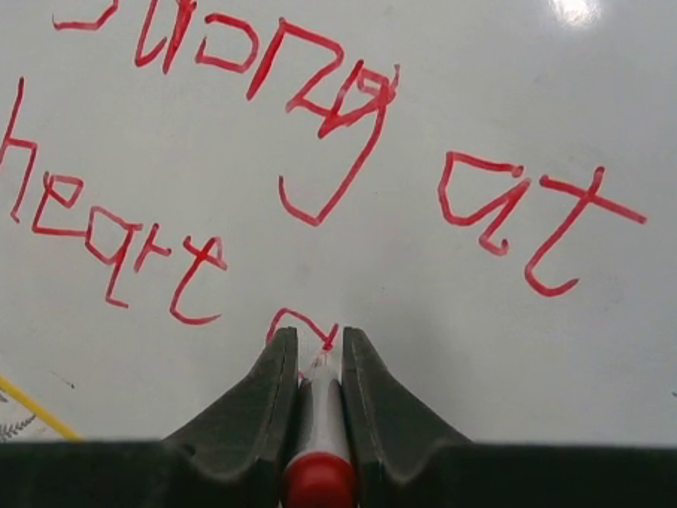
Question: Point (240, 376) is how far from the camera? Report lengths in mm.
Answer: 220 millimetres

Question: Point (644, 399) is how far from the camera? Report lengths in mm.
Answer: 170 millimetres

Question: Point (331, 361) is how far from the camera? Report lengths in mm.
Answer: 204 millimetres

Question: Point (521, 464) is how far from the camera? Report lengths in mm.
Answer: 34 millimetres

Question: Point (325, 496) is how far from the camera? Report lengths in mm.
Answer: 73 millimetres

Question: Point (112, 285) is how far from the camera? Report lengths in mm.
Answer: 231 millimetres

